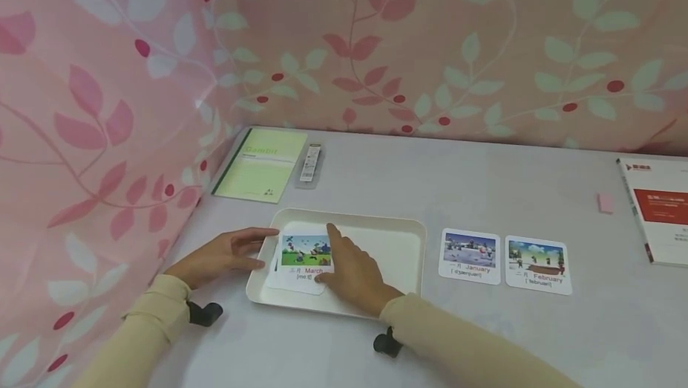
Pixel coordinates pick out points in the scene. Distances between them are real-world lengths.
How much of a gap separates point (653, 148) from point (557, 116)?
0.219m

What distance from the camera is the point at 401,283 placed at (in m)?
0.560

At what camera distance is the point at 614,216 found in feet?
1.901

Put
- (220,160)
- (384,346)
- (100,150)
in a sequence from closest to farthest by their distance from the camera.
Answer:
(100,150) → (384,346) → (220,160)

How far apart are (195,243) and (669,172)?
89.2cm

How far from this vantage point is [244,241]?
604 mm

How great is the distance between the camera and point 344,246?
1.737ft

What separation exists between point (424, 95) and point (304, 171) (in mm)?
292

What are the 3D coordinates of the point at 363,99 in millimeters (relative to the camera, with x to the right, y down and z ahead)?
(40, -210, 690)

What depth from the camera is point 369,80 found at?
62.9cm

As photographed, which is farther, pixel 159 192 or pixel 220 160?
pixel 220 160

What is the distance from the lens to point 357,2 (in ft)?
1.724

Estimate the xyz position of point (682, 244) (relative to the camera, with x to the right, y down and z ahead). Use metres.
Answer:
(0.551, 0.091, 0.527)

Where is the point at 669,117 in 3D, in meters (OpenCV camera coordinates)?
(0.584, -0.152, 0.575)

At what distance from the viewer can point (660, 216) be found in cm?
56.0

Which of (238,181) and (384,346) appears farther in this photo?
(238,181)

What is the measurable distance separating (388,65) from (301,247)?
1.238 feet

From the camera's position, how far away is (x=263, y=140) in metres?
0.803

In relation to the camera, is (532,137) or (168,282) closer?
(168,282)

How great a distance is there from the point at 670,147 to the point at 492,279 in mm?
504

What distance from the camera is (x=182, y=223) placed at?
65.9cm

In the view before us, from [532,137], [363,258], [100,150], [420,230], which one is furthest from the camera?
[532,137]

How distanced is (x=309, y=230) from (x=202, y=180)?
0.896 ft
